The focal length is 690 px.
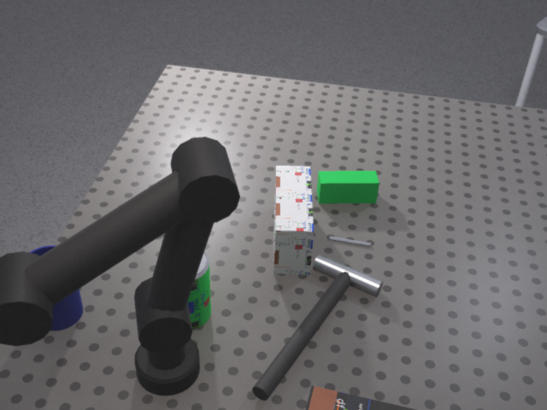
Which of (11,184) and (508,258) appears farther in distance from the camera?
(11,184)

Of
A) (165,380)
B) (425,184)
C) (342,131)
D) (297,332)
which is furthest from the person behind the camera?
(342,131)

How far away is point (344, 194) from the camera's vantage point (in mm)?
1229

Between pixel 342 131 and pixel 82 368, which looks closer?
pixel 82 368

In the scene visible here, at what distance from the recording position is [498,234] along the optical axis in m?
1.192

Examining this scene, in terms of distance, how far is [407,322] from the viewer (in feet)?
3.385

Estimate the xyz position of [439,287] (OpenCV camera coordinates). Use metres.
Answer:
(0.263, 0.130, 1.090)

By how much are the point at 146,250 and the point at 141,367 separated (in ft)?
0.868

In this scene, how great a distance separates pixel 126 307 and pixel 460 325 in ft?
1.642

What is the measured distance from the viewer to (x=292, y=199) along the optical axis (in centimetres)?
109.9

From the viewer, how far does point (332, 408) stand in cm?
88.9

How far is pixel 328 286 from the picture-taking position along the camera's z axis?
3.554 feet

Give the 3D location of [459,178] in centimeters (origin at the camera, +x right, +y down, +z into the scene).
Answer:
(35.5, -5.1, 131.4)

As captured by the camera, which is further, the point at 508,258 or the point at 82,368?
the point at 508,258

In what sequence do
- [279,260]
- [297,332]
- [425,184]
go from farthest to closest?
[425,184] → [279,260] → [297,332]

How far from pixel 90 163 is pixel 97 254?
177.0 centimetres

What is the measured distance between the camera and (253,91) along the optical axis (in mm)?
1536

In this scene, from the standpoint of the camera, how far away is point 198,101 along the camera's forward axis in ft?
4.913

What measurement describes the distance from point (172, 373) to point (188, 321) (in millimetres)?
101

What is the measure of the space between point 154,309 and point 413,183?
2.087 feet

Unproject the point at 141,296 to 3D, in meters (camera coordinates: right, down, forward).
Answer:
(-0.166, 0.116, 0.866)

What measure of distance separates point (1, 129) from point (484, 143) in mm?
1844

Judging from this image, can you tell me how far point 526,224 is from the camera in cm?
121.6
